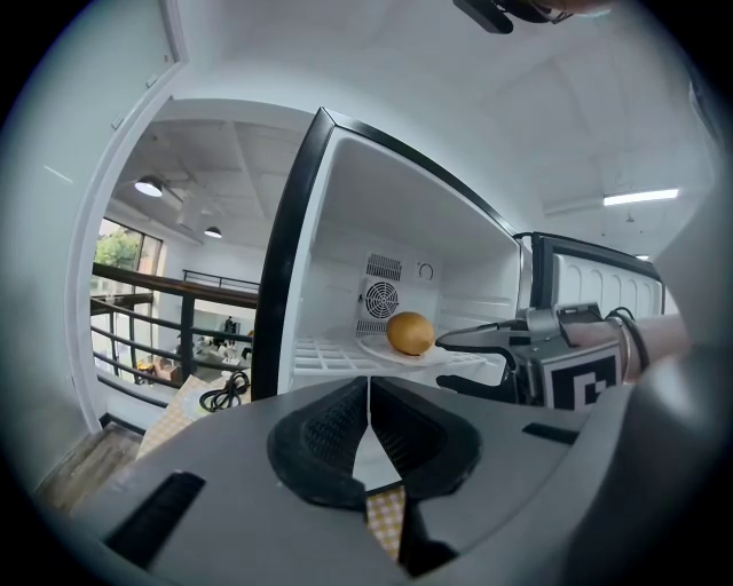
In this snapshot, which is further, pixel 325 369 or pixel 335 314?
pixel 335 314

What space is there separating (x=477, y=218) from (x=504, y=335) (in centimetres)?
17.6

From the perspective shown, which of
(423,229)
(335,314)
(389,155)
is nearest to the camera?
(389,155)

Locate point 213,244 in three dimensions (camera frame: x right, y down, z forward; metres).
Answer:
(-4.534, -1.434, 3.969)

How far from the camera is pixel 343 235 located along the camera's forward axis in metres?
0.34

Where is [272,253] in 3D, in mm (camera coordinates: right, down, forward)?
(-69, -28, 113)

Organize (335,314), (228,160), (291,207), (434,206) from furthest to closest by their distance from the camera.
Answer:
(228,160), (335,314), (434,206), (291,207)

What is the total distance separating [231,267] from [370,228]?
18.303 ft

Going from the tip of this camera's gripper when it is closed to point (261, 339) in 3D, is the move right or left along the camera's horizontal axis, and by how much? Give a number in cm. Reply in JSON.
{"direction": "left", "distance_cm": 8.5}

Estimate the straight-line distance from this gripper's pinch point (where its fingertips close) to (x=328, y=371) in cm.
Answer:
8.8

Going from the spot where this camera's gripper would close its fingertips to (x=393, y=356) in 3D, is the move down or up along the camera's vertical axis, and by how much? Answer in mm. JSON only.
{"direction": "down", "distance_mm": 36}

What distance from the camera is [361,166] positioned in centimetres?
16.7

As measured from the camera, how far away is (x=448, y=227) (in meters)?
0.27

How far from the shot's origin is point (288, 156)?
221.2 centimetres

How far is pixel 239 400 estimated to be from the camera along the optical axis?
312 mm

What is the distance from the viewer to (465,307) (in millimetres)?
372

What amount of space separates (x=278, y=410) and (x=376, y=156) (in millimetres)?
220

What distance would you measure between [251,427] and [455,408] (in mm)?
84

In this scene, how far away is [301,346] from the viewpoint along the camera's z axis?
0.23 metres

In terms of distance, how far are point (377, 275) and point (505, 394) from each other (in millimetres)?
312

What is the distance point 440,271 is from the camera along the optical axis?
1.487ft

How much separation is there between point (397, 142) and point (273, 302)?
0.20 metres

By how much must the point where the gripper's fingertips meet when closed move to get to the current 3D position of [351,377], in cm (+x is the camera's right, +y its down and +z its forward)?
(-2.8, 4.3, 7.6)

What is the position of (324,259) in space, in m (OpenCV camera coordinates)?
(-0.086, -0.067, 0.332)

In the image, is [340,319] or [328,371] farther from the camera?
[340,319]

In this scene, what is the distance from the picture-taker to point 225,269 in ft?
13.59
